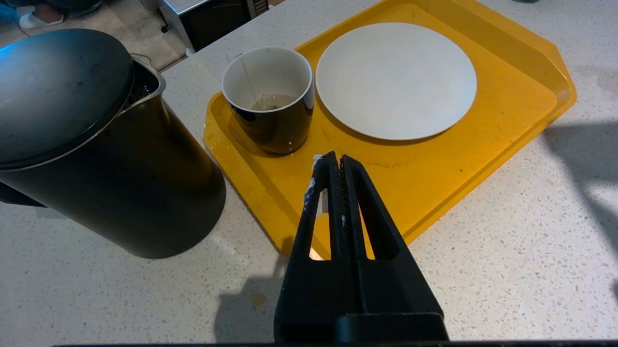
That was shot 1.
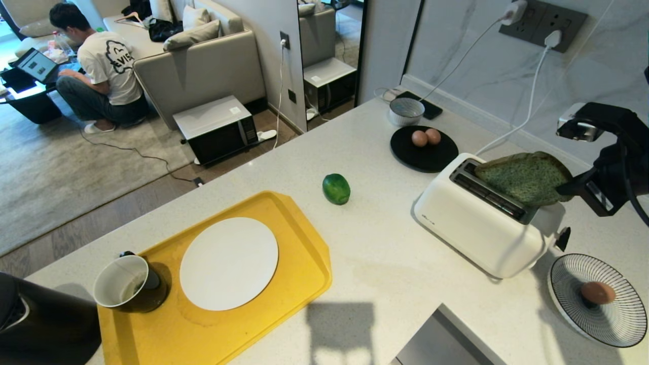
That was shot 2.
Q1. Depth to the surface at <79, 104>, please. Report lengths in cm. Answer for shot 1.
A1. I'd say 19 centimeters.

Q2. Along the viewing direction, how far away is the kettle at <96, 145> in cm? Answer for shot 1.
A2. That's 19 centimeters.

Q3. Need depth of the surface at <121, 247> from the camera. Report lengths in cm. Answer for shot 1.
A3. I'd say 33 centimeters.

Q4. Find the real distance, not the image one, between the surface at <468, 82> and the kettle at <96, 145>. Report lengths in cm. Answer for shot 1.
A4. Straight line: 40 centimeters.

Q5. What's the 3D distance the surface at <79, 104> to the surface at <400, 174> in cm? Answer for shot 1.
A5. approx 30 centimeters

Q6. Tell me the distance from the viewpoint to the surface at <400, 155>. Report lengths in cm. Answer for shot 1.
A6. Roughly 37 centimeters.

